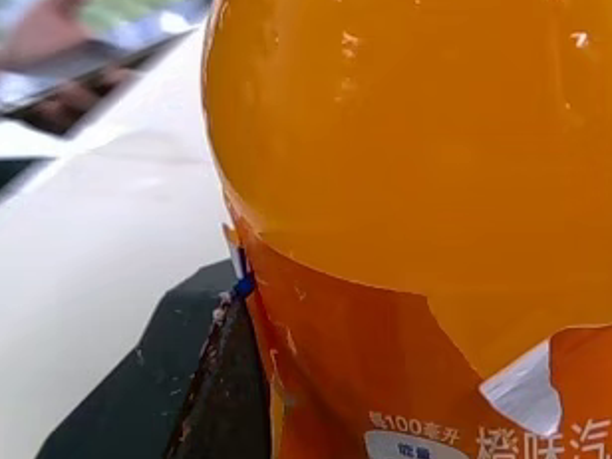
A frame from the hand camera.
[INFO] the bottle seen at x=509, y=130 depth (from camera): 5.8 cm
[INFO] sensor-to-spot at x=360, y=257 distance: 6.5 cm
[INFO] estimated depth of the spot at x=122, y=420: 6.8 cm
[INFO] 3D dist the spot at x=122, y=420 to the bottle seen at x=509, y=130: 4.0 cm
